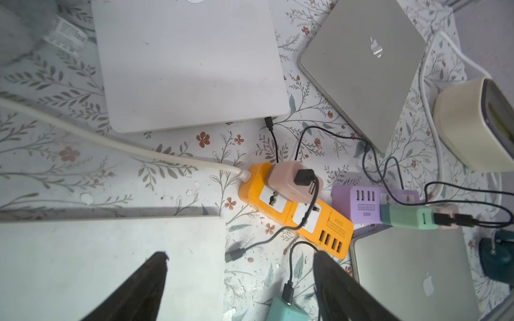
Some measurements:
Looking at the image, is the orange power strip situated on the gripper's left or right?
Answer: right
